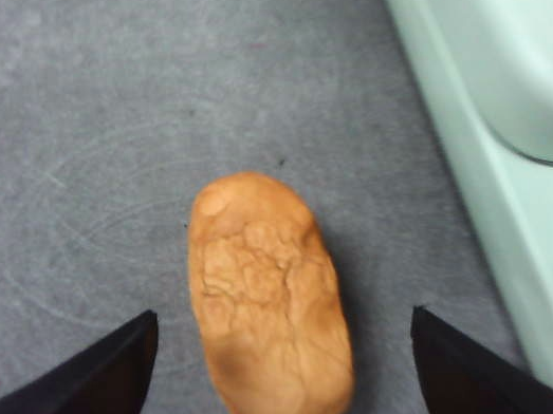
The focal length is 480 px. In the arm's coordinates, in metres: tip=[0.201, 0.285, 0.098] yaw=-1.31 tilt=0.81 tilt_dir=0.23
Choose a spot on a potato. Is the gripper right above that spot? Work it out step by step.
Potato: at (268, 301)
Spot straight below the gripper: (283, 342)
Gap right in the image ≈ -0.005 m
Gap up in the image ≈ 0.012 m
Image right, in the arm's axes = (cos(yaw), sin(yaw)) = (cos(-1.31), sin(-1.31)) = (0.258, -0.966)
Image up, in the arm's axes = (-sin(yaw), cos(yaw)) = (0.966, 0.258)
Move = gap right × image right + gap up × image up = -0.005 × (0.258, -0.966) + 0.012 × (0.966, 0.258) = (0.010, 0.008) m
New position = tip + move = (0.201, 0.285) + (0.010, 0.008) = (0.211, 0.293) m
Length of the move = √(0.010² + 0.008²) = 0.013 m
Lined up (within 0.02 m)? 0.013 < 0.02, so yes
